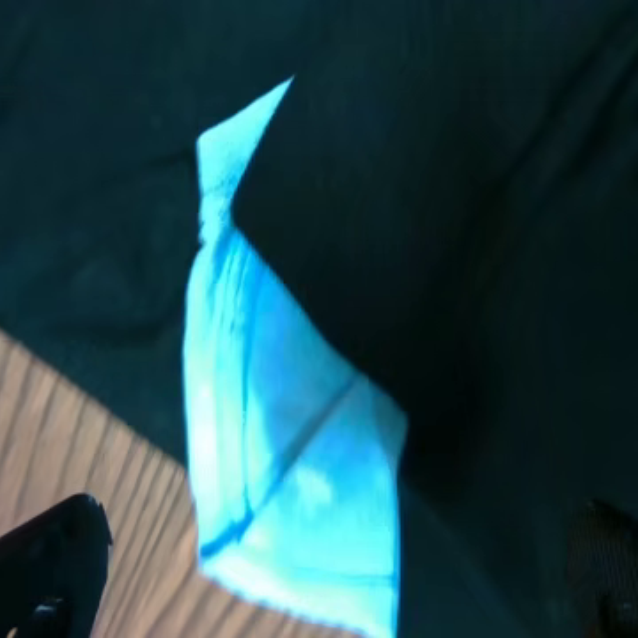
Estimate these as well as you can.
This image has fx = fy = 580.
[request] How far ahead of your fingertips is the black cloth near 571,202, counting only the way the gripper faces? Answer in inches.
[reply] 2.7 inches.
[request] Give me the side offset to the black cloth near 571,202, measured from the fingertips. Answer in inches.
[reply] 2.3 inches to the right.
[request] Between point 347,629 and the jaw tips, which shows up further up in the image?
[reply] The jaw tips.
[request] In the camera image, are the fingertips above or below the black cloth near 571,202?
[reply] Below.
